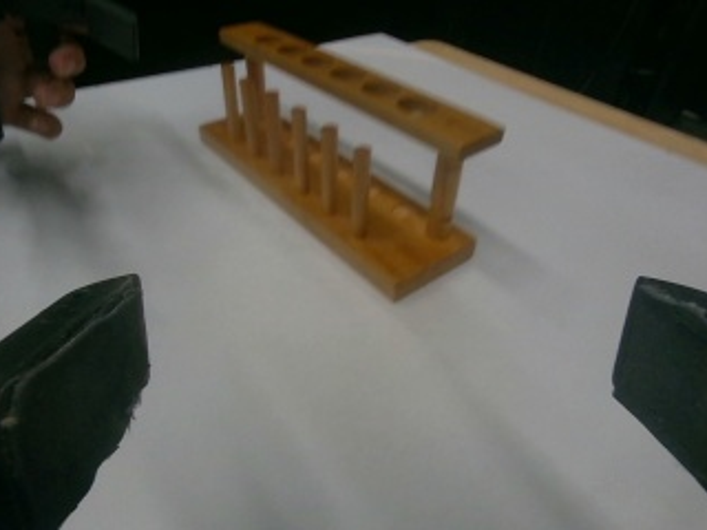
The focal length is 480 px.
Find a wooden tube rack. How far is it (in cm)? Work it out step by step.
Position in the image: (398, 239)
Edges: (308, 228), (376, 74)
Span in the image = √((376 − 308)² + (228 − 74)²) = 168 px
True span ≈ 10.1 cm
Distance = focal length × true span ÷ span in the image = 480 × 10.1 ÷ 168 = 28.9 cm
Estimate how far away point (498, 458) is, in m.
0.199
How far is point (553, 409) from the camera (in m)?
0.217
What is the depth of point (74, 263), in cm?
29.0
